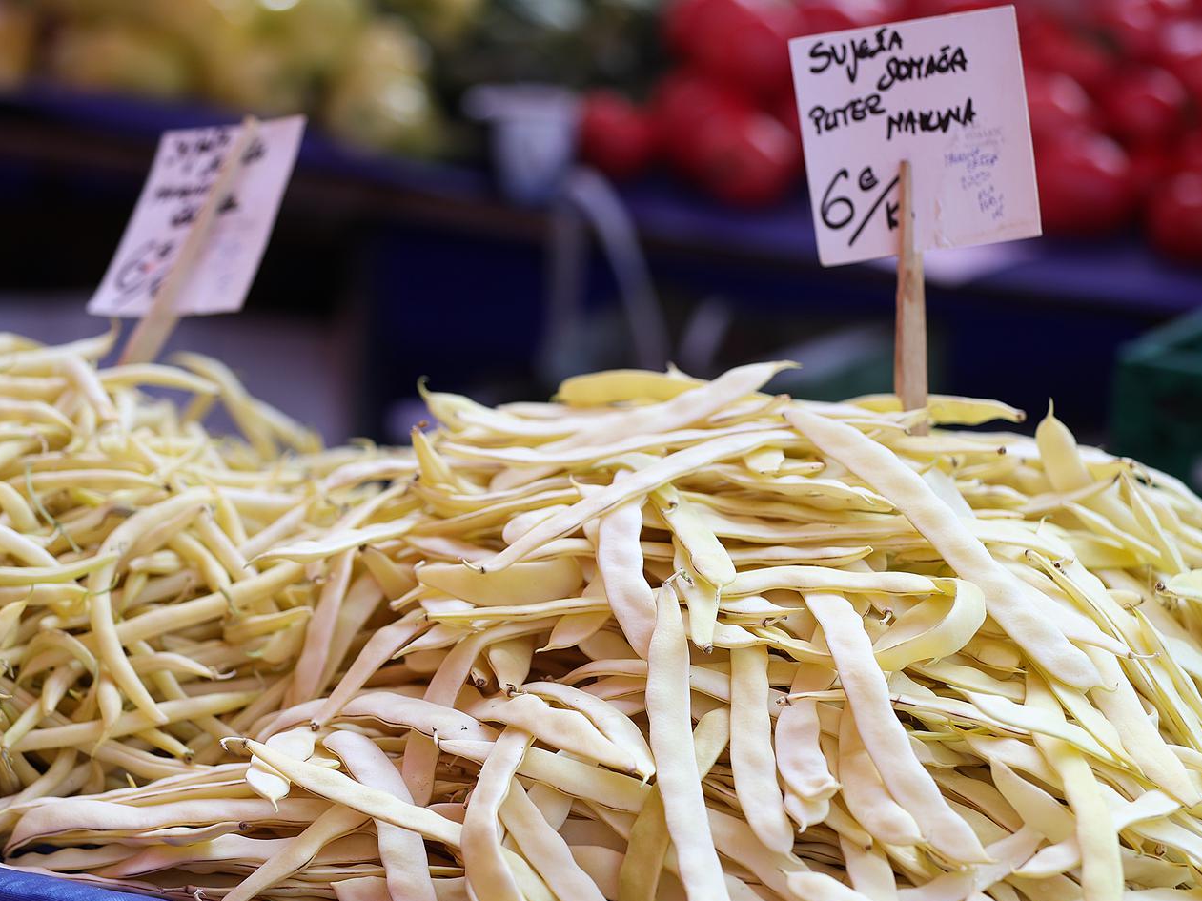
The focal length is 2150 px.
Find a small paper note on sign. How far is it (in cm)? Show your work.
Position in the image: (180, 211)
Edges: (120, 317), (300, 114)
Size in pixels = √((300 − 120)² + (317 − 114)²) = 271 px
Real size ≈ 14.6 cm
Depth = focal length × real size / size in pixels = 2150 × 14.6 / 271 = 115.8 cm
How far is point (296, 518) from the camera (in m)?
1.04
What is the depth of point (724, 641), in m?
0.88
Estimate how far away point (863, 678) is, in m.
0.86
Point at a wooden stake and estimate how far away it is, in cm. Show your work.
Position in the image: (908, 309)
Edges: (906, 161), (915, 433)
Size in pixels = √((915 − 906)² + (433 − 161)²) = 272 px
Real size ≈ 12.9 cm
Depth = focal length × real size / size in pixels = 2150 × 12.9 / 272 = 102.0 cm
